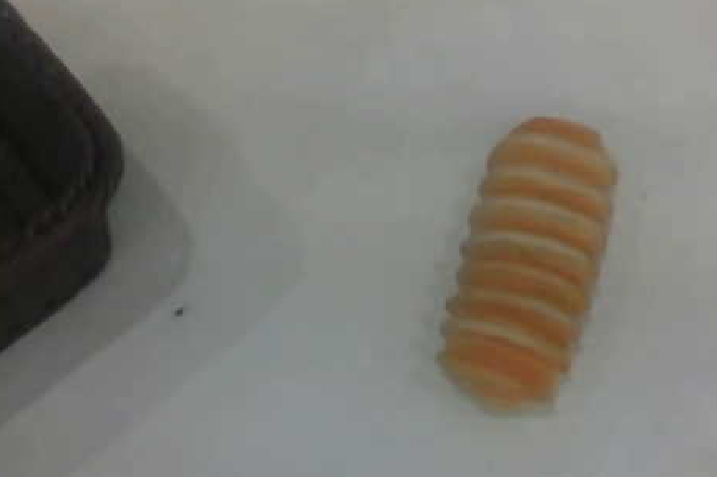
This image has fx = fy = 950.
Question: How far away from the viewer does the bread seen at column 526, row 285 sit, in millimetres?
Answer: 412 mm

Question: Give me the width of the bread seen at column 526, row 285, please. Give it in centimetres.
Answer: 6.3 cm

